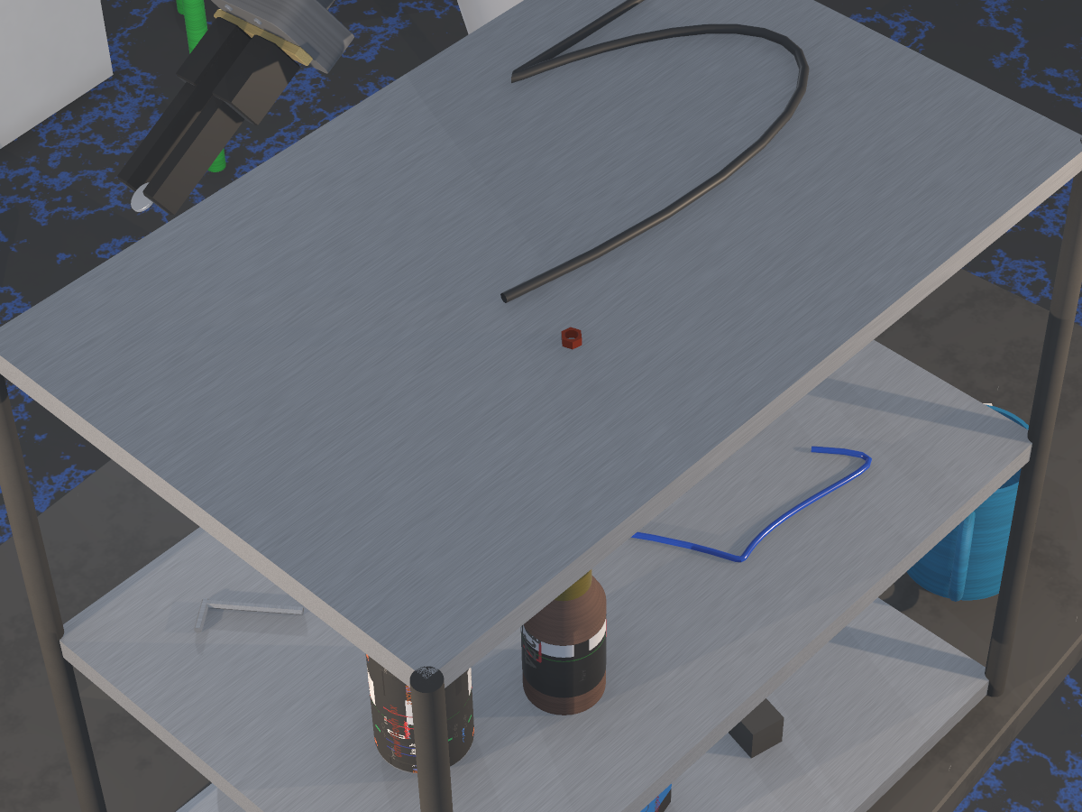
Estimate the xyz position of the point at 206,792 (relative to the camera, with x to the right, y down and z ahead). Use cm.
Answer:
(-21.2, 24.5, 154.0)

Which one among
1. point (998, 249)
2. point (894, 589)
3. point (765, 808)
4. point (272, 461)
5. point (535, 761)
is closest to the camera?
point (272, 461)

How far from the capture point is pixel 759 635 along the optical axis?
1336 millimetres

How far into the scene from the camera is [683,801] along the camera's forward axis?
60.21 inches

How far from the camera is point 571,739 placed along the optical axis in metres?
1.287

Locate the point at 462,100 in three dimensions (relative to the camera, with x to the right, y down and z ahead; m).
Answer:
(-0.043, -0.166, 1.319)

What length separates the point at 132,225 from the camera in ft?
10.761

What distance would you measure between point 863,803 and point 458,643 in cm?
55.7

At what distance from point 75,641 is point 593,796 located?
0.305 meters

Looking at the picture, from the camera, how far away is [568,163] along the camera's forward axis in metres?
1.279

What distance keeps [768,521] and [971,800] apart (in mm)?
1283

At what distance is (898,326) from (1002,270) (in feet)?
4.506

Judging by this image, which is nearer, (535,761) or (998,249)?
(535,761)

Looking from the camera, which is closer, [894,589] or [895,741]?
[895,741]

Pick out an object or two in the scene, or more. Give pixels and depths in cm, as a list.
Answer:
- nut (571, 334): 118.2 cm

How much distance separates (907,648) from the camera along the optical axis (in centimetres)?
161.5

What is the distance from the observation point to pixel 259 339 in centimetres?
118.6

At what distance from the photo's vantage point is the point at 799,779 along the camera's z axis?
154.0 cm
